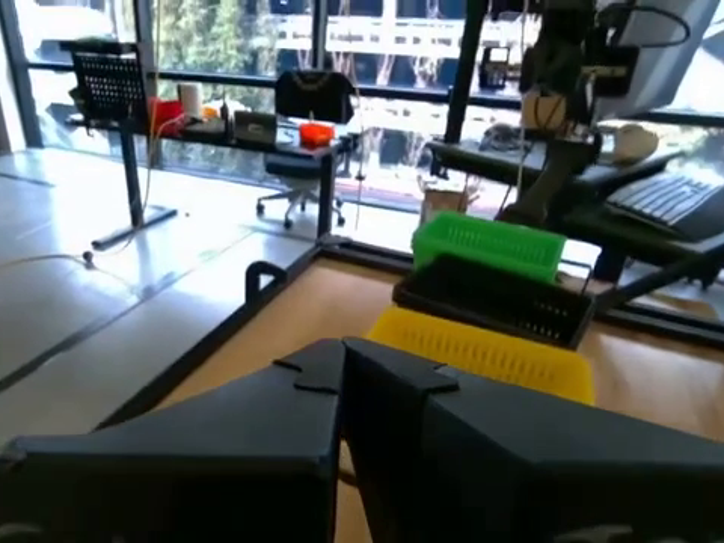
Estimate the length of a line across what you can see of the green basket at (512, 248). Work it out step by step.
True span ≈ 15.7 cm
Opposite edges: (414, 238), (560, 253)
Apparent span = sqrt((560 - 414)^2 + (253 - 238)^2) = 147 px
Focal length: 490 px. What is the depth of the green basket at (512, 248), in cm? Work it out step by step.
Depth = focal length * true span / apparent span = 490 * 15.7 / 147 = 52.3 cm
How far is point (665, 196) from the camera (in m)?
1.139
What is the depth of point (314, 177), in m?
3.192
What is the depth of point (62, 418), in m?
1.743
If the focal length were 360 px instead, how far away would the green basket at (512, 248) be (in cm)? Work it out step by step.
Depth = focal length * true span / apparent span = 360 * 15.7 / 147 = 38.4 cm
